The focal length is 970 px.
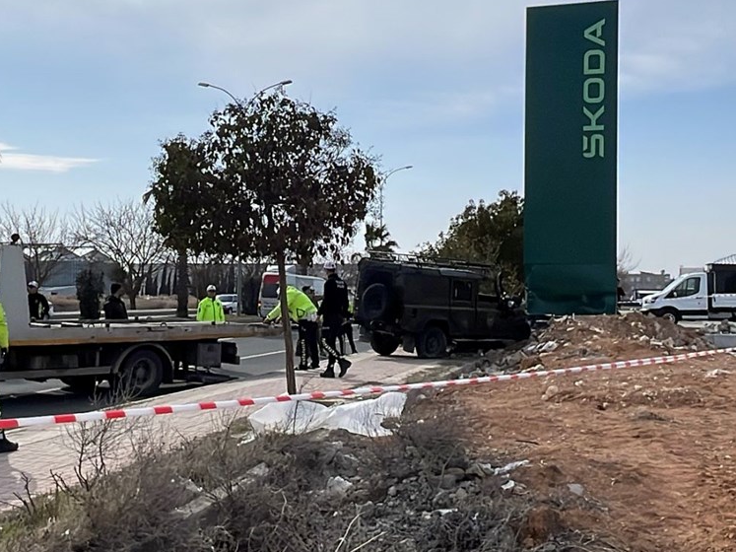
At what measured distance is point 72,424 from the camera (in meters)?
6.75

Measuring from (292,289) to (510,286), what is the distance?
699 inches

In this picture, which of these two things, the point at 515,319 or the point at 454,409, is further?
the point at 515,319

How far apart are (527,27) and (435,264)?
17.4 ft

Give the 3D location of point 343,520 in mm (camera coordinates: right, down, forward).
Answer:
(-149, 1462, 5804)

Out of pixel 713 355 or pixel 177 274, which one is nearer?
pixel 713 355

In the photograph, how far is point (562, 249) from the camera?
17426mm

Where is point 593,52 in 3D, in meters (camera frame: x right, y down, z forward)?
(3.93, -3.90, 17.09)

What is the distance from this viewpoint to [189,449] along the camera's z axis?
5.95 m

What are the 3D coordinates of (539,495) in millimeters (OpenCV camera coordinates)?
(1090, 1397, 6257)

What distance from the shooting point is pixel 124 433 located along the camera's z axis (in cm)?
548

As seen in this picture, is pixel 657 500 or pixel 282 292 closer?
pixel 657 500

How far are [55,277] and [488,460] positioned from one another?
47831mm

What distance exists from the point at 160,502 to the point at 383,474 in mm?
2063

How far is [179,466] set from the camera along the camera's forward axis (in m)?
5.44

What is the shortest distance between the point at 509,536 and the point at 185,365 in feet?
31.0

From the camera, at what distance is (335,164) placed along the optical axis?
1024cm

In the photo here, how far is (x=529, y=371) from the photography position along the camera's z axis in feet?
42.2

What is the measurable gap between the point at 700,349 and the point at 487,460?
35.6 feet

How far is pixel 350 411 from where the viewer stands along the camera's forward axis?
333 inches

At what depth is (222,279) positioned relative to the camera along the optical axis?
52733 millimetres

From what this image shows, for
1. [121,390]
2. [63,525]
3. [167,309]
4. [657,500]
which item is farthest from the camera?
[167,309]

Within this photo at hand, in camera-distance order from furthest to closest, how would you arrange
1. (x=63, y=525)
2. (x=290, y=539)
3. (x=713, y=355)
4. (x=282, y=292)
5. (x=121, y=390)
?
(x=713, y=355)
(x=282, y=292)
(x=121, y=390)
(x=290, y=539)
(x=63, y=525)
